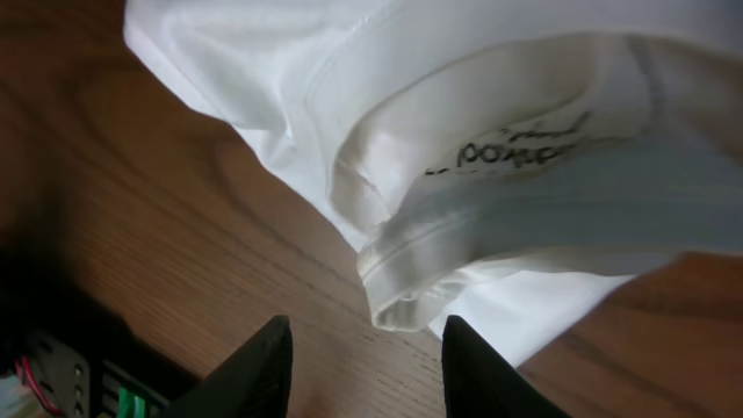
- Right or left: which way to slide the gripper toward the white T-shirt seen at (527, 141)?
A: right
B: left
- A
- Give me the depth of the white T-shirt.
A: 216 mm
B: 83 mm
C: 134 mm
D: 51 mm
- C
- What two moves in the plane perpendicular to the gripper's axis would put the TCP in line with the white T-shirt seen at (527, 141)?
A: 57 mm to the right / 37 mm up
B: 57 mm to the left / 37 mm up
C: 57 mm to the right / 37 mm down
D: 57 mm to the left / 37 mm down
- A
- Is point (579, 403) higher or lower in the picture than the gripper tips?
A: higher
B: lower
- B
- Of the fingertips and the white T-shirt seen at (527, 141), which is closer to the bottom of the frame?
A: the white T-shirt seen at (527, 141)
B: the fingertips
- B
